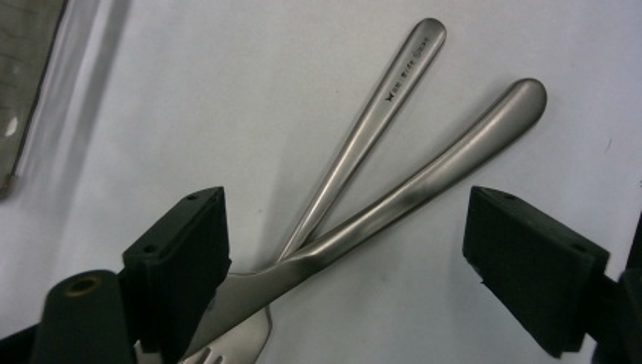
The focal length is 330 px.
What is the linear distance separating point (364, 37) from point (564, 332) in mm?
115

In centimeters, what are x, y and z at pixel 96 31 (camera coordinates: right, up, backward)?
(-9.4, 6.3, -13.7)

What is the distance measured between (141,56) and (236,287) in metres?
0.102

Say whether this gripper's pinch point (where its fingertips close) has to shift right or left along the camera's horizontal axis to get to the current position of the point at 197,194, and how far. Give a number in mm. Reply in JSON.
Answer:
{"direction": "left", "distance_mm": 43}

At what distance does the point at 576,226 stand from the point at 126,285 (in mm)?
152

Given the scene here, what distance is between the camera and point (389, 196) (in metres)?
0.127

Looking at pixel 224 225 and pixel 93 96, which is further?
pixel 93 96

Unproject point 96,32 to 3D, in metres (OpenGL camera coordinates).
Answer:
(-0.094, 0.063, -0.137)

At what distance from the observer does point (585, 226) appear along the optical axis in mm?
127

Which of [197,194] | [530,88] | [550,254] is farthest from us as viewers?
[530,88]

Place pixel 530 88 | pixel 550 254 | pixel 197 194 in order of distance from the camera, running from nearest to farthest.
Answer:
pixel 550 254 < pixel 197 194 < pixel 530 88

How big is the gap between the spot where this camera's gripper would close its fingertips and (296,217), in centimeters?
2.8

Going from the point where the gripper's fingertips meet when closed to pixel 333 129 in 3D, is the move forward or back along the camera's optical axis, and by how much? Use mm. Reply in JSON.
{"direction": "forward", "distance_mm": 19}

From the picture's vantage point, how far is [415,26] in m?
0.131

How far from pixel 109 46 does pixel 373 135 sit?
116 mm

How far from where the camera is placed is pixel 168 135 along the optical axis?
13.5cm

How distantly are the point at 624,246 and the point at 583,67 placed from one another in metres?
0.072

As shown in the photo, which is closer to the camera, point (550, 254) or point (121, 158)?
point (550, 254)

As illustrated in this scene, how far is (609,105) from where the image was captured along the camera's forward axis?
0.128 metres

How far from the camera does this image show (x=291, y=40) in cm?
13.3

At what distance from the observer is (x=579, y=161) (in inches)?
5.04

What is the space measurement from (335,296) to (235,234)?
0.047 metres

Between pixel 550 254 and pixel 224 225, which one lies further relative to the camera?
pixel 224 225

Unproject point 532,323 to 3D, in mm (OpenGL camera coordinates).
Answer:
(48, -32, -75)

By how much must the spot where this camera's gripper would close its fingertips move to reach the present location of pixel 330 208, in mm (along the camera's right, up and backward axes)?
(-6, -3, -17)

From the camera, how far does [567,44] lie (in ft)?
0.423

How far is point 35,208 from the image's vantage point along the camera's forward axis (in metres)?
0.136
